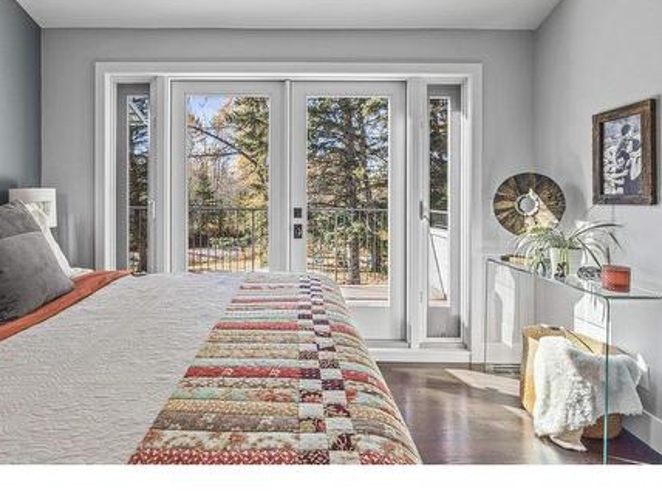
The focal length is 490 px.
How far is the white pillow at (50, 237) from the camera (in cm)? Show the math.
Edges: (30, 202), (73, 275)
True size ≈ 44.3 cm
Size in the image = sqrt((73 - 30)^2 + (275 - 202)^2) = 85 px
Depth = focal length * true size / size in the image = 490 * 44.3 / 85 = 255.4 cm
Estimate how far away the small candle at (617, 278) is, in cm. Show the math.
Edges: (601, 278), (631, 278)
True size ≈ 13.9 cm
Size in the image = 631 - 601 = 30 px
Depth = focal length * true size / size in the image = 490 * 13.9 / 30 = 227.0 cm
